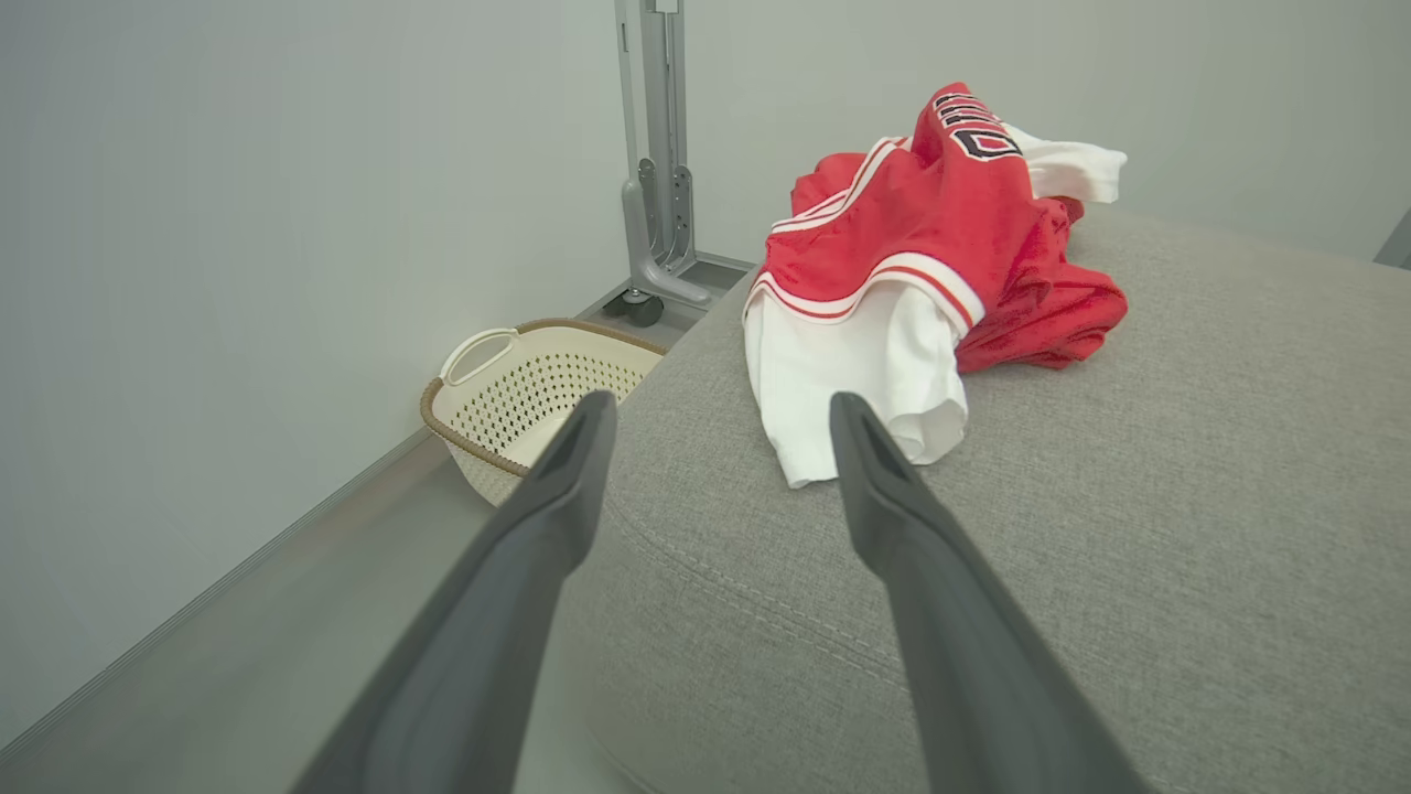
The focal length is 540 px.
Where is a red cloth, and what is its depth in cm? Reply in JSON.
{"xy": [918, 213], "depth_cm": 27.3}
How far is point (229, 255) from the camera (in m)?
0.442
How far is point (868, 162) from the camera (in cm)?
34.3
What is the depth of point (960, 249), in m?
0.243
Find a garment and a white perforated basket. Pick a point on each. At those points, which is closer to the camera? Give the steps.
Garment: at (918, 288), depth: about 24.0 cm
White perforated basket: at (497, 409), depth: about 69.8 cm
Comparison: 24.0 < 69.8
Closer: garment
